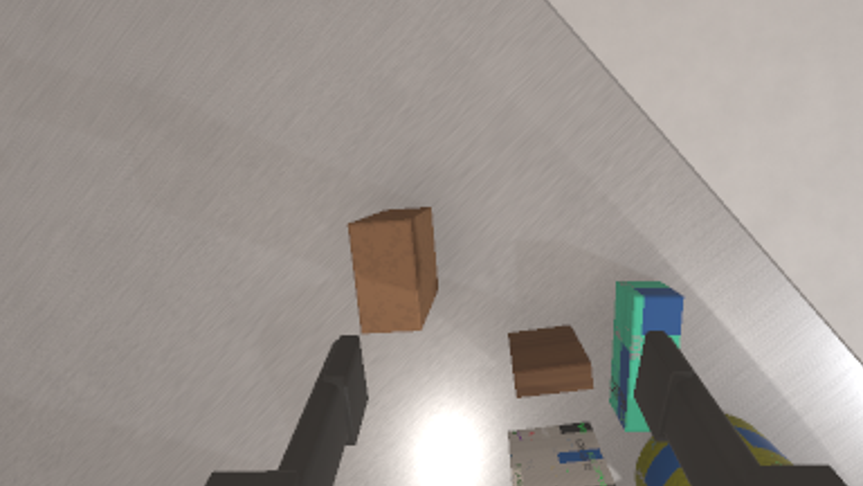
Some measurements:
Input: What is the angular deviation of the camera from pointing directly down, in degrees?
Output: 11 degrees
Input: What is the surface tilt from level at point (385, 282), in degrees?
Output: 0 degrees
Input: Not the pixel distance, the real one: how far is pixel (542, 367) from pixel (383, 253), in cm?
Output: 8.3 cm
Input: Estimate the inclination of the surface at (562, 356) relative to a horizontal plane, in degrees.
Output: 88 degrees
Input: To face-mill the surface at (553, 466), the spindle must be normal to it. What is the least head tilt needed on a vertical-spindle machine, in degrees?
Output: 90 degrees
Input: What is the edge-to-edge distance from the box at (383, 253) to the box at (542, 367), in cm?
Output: 4.3 cm
